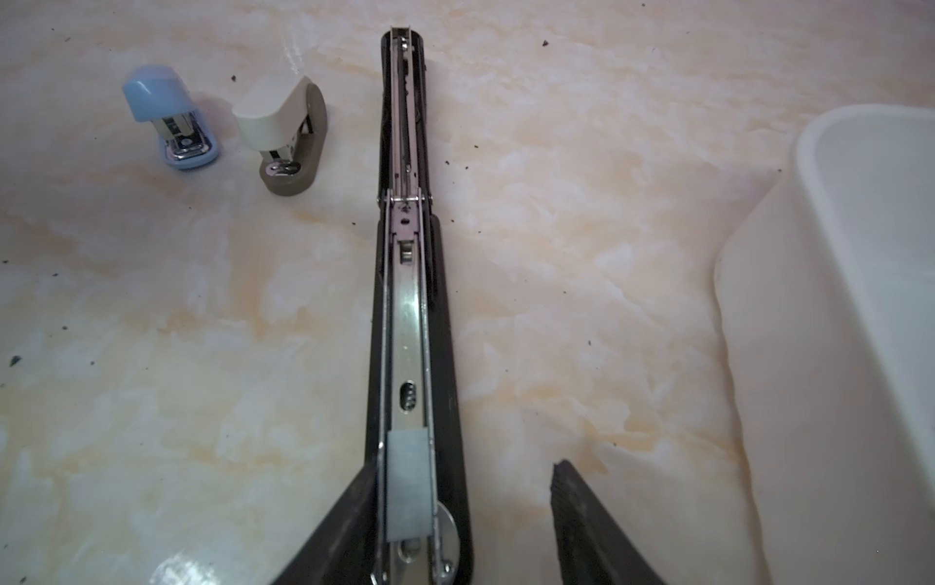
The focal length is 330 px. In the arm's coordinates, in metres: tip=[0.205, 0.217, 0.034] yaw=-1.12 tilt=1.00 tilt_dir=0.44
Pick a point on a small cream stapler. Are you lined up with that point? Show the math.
Small cream stapler: pixel (283, 131)
Where the gripper would land if it went straight down: (460, 481)
Gap right in the picture ≈ -0.087 m
Gap up in the picture ≈ 0.142 m
Picture right, in the arm's axes = (cos(yaw), sin(yaw)) = (cos(-1.12), sin(-1.12)) = (0.436, -0.900)
Picture up, in the arm's axes = (-sin(yaw), cos(yaw)) = (0.900, 0.436)
Move = gap right * picture right + gap up * picture up = -0.087 * (0.436, -0.900) + 0.142 * (0.900, 0.436) = (0.090, 0.140) m
New position = tip + move = (0.205, 0.217) + (0.090, 0.140) = (0.295, 0.357) m
Distance to move = sqrt(0.090^2 + 0.140^2) = 0.166 m
Lined up (within 0.02 m)? 0.166 >= 0.02, so no
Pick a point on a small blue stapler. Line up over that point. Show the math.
Small blue stapler: pixel (161, 115)
Where the gripper would land if it went straight down: (460, 481)
Gap right in the picture ≈ -0.151 m
Gap up in the picture ≈ 0.154 m
Picture right, in the arm's axes = (cos(yaw), sin(yaw)) = (cos(-1.12), sin(-1.12)) = (0.436, -0.900)
Picture up, in the arm's axes = (-sin(yaw), cos(yaw)) = (0.900, 0.436)
Move = gap right * picture right + gap up * picture up = -0.151 * (0.436, -0.900) + 0.154 * (0.900, 0.436) = (0.073, 0.203) m
New position = tip + move = (0.205, 0.217) + (0.073, 0.203) = (0.278, 0.420) m
Distance to move = sqrt(0.073^2 + 0.203^2) = 0.216 m
Lined up to begin with (within 0.02 m)? 0.216 >= 0.02, so no
